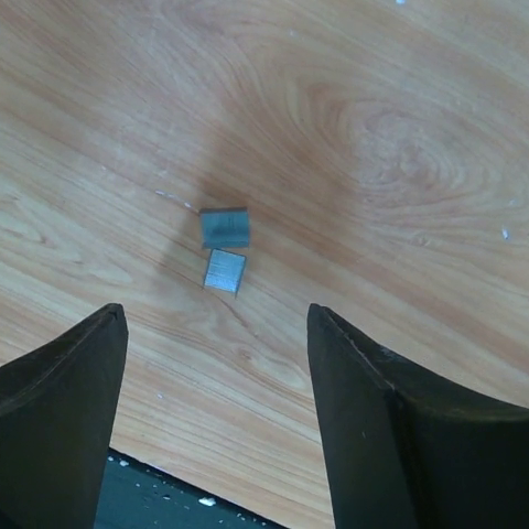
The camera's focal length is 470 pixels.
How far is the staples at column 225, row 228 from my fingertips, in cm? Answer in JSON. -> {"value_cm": 3.4}
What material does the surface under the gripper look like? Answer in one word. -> Wood
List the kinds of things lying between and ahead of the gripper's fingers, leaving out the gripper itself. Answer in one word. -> Staples
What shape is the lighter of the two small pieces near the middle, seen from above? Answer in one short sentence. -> It is roughly square.
